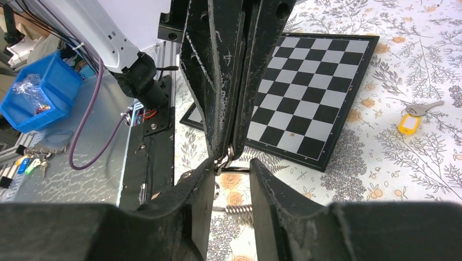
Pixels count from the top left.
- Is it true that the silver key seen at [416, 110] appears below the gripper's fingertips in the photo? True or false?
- False.
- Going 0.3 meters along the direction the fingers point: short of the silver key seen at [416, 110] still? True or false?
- false
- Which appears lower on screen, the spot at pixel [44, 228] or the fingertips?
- The spot at pixel [44, 228] is lower in the image.
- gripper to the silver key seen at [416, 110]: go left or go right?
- I'm going with right.
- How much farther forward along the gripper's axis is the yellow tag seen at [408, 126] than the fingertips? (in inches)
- About 6.3 inches along the axis.
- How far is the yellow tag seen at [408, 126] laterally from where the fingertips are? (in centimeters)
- Looks like 27.4 centimeters to the right.
